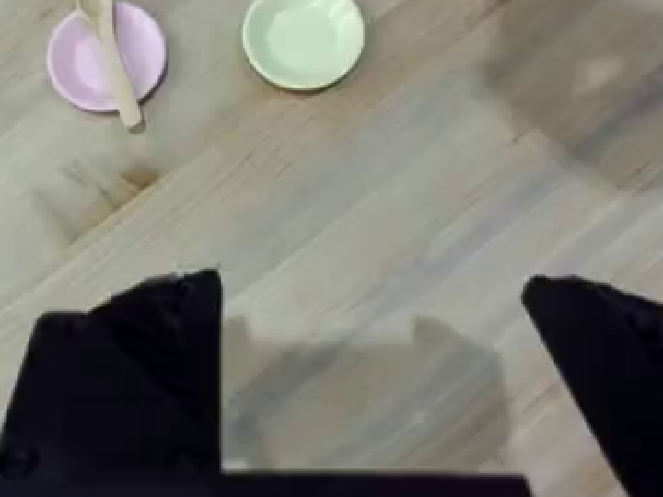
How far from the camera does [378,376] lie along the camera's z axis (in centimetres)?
41.2

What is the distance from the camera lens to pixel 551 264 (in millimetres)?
437

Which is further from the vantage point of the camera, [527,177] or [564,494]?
[527,177]

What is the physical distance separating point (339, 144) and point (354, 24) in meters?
0.081

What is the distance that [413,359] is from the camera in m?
0.416

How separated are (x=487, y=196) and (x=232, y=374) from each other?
0.636ft

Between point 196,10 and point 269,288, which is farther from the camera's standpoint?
point 196,10

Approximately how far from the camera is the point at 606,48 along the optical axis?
47.1cm

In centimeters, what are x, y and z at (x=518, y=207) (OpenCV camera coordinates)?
(11.4, -2.6, 44.2)

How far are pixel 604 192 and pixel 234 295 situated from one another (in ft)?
0.785

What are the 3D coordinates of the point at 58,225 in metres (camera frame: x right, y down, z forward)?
(-0.174, -0.015, 0.408)

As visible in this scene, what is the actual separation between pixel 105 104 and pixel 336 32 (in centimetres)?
15.9

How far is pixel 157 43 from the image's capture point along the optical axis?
43.0 centimetres

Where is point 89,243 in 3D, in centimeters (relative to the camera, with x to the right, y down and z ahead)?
(-15.3, -0.3, 40.8)

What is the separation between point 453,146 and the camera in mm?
446

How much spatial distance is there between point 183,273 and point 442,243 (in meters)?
0.162

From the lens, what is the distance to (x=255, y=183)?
42.8cm

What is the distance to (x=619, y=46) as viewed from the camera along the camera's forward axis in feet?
1.548

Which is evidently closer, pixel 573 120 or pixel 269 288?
pixel 269 288

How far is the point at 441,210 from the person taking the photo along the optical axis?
437mm

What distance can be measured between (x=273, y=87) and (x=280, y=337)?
164 millimetres
